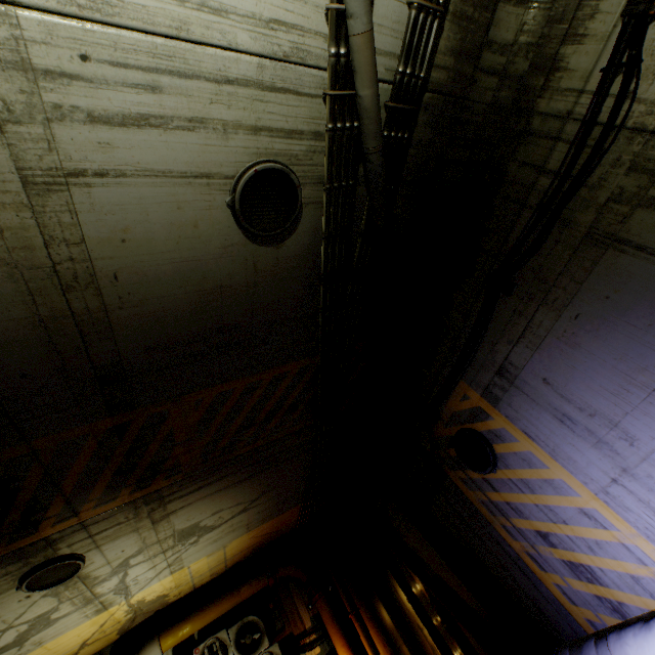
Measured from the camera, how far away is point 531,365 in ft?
15.5

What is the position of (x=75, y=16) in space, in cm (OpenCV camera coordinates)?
(-169, -208, 219)

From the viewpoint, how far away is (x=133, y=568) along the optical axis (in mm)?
6660

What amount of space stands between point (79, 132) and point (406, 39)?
10.4 feet

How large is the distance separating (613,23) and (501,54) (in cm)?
109

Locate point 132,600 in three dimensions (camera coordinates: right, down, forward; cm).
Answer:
(-443, 619, 743)

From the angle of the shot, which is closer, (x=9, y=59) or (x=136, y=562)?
(x=9, y=59)

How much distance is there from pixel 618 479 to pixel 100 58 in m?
6.77

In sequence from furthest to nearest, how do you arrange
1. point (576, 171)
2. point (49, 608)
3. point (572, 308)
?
point (49, 608), point (572, 308), point (576, 171)

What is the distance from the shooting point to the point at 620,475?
161 inches

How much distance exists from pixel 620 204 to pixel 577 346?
170 cm

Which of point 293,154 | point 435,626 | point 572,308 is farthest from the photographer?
point 435,626

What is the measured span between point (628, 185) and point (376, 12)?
123 inches

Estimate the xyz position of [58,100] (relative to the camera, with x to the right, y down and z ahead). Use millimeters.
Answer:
(-1943, -1640, 2369)

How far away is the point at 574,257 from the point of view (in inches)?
157

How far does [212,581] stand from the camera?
935 cm

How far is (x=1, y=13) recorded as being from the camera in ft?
6.66

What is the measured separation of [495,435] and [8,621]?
8784 millimetres

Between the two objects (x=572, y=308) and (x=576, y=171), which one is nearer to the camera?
(x=576, y=171)

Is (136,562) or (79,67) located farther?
(136,562)

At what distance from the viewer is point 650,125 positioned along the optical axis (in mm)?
3229

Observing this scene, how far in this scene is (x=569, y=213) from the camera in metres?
3.94

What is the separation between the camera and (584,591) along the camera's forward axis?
15.7ft
